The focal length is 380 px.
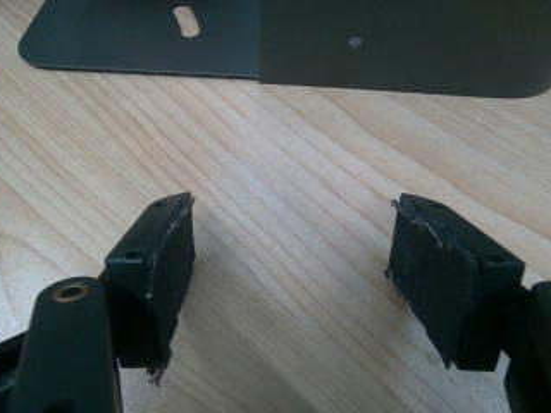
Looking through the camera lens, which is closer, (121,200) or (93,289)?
(93,289)

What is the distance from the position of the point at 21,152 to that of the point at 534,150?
0.18 meters

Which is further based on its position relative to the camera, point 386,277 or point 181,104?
point 181,104

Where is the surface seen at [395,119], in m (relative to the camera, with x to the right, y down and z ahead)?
(0.043, -0.032, 0.138)

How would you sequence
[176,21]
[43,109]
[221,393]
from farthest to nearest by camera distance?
[176,21], [43,109], [221,393]

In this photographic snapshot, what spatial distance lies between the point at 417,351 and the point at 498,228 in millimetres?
48

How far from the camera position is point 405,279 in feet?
0.29

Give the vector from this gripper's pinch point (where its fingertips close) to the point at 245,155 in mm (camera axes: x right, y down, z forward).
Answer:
(-13, -24, 14)

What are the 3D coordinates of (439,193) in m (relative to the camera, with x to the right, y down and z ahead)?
(0.052, -0.004, 0.122)

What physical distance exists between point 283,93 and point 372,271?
0.243 feet

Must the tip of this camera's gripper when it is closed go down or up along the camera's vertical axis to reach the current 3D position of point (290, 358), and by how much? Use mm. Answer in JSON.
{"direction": "down", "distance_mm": 32}

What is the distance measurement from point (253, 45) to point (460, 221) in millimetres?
113

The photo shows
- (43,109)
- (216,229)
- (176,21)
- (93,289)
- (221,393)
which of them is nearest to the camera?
(93,289)

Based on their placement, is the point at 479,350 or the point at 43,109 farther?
the point at 43,109

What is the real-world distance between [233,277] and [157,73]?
90mm

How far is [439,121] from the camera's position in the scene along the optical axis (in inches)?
5.45

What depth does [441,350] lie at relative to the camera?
0.07 m

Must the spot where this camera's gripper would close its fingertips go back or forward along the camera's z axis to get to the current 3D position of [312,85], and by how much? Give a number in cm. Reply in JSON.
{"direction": "forward", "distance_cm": 3.0}

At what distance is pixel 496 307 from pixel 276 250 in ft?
0.20

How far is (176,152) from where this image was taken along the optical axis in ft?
0.42

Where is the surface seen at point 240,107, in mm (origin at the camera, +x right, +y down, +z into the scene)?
(-13, -37, 138)

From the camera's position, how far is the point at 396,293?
0.10 meters

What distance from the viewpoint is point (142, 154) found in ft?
0.41

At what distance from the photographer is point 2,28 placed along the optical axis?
157mm

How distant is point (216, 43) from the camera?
0.504ft

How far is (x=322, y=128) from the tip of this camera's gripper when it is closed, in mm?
43

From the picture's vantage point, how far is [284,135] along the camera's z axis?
0.434 ft
